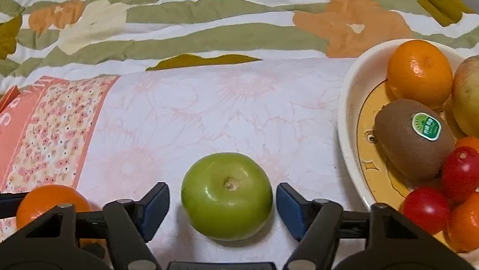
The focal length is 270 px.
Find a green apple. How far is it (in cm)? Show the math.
Pixel: (227, 206)
Opposite edges: (180, 197), (273, 197)
Size in pixels = 273 − 180 = 93 px
True size ≈ 5.1 cm
Depth = focal length × true size ÷ size in pixels = 270 × 5.1 ÷ 93 = 14.8 cm
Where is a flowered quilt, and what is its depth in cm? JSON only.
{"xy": [217, 8], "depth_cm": 62.4}
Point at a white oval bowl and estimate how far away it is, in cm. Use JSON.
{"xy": [348, 118], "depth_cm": 17.0}
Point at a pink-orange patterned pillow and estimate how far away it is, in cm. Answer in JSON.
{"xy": [45, 125], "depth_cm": 25.6}
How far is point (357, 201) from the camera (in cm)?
16.1
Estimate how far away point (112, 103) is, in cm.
25.4
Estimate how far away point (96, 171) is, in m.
0.21
